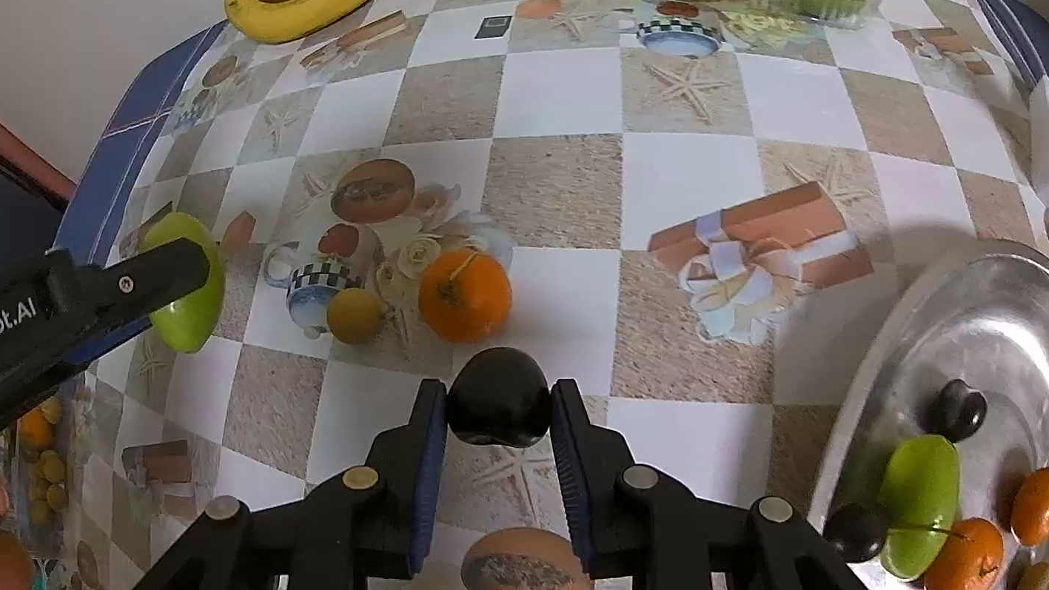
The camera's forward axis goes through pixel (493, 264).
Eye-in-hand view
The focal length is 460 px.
Q: so where's the dark round plum relative to the camera? x, y, z please, in centimeters, axes x right, y up, z backward.
A: (0.2, -3.0, -11.0)
